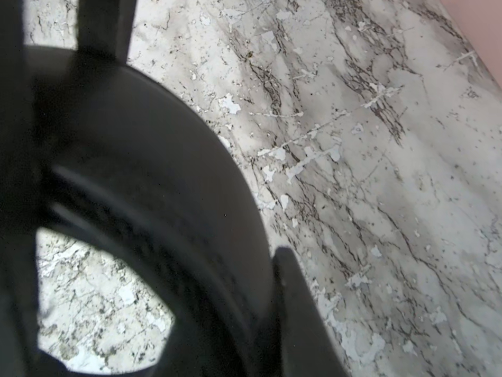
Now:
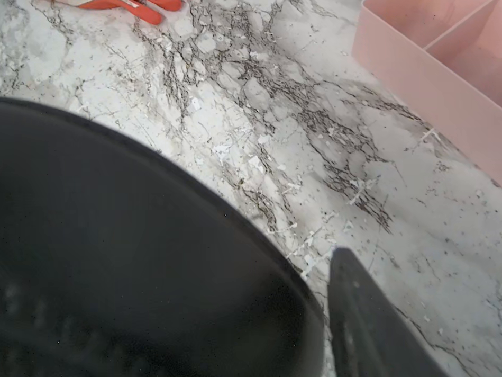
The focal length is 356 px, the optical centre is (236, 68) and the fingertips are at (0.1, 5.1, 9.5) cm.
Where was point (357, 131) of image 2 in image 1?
[390, 33]
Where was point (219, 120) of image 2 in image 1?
out of view
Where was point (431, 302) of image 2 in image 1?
[425, 220]
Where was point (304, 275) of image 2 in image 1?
[300, 166]
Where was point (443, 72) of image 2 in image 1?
out of view
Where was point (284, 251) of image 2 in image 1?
[284, 137]
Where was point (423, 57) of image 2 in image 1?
out of view
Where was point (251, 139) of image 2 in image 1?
[268, 11]
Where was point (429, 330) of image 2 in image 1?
[417, 244]
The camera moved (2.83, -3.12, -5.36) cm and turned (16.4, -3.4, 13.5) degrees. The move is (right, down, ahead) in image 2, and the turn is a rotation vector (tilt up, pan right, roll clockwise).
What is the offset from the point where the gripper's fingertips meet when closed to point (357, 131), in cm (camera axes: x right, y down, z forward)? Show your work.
In image 1: (390, 33)
Lens distortion: small
With the camera's turn undone = (390, 33) rotated by (-16.4, 3.4, -13.5) degrees = (415, 96)
Parallax in x = 415 - 357 = 58 px
Pixels from centre = 415 - 236 = 179 px
Depth = (focal length * move right - pixels from centre * move ahead) / parallax = (356 * 2.83 - 179 * (-5.36)) / 58 = (1007.48 - (-959.44)) / 58 = 1966.92 / 58 = 33.9 cm
Right of the camera ~ 11.6 cm
Down from the camera ~ 5.6 cm
From the fingertips = (right, down, depth) - fingertips = (11.6, 5.6, 33.9) - (0.1, 5.1, 9.5) = (11.5, 0.5, 24.4) cm
Between the fingers? no
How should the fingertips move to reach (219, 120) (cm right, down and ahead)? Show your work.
In image 1: out of view, so can't triangulate
Depth by eye ~ 35.9 cm
Right of the camera ~ -1.6 cm
Down from the camera ~ 5.0 cm
From the fingertips = (right, down, depth) - fingertips = (-1.6, 5.0, 35.9) - (0.1, 5.1, 9.5) = (-1.7, -0.1, 26.4) cm
Between the fingers? no
